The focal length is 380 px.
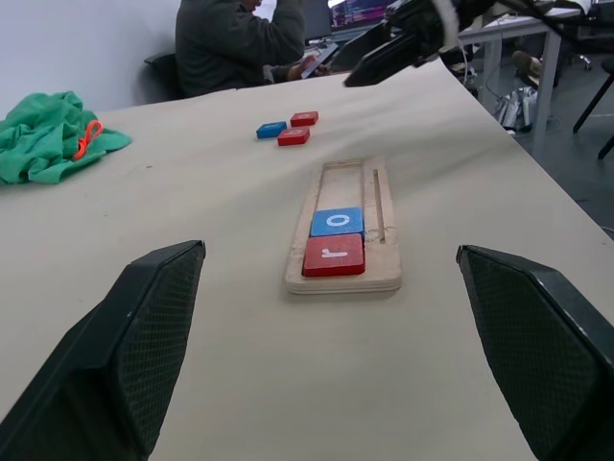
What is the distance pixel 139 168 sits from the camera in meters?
0.428

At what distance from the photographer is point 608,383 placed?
56 mm

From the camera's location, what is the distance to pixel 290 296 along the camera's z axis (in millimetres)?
201

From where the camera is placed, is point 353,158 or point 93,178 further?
point 93,178

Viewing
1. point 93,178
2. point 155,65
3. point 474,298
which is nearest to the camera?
point 474,298

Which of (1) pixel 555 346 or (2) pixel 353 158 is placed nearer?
(1) pixel 555 346

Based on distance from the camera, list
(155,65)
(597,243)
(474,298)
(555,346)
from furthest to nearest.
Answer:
(155,65) → (597,243) → (474,298) → (555,346)

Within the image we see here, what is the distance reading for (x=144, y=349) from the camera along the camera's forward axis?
0.065m

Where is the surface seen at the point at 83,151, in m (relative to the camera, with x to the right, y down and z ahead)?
(-0.288, -0.105, 0.486)

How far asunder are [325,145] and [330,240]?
19.8 centimetres

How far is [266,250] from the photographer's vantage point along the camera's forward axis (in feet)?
0.790

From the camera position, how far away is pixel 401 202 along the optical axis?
26.3cm

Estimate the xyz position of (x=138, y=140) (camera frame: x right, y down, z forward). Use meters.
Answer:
(-0.236, -0.129, 0.531)

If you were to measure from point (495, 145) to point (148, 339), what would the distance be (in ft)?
1.068

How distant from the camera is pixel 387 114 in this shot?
440 millimetres

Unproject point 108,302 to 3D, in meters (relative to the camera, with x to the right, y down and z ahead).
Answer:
(-0.034, 0.012, 0.066)

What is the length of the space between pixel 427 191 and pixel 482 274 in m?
0.190

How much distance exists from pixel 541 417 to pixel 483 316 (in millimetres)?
26

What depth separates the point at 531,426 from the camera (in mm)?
70

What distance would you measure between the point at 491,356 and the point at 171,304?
7.1cm

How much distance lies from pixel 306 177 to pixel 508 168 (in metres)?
0.158

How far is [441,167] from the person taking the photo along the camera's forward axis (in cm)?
30.0

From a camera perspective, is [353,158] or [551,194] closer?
[551,194]
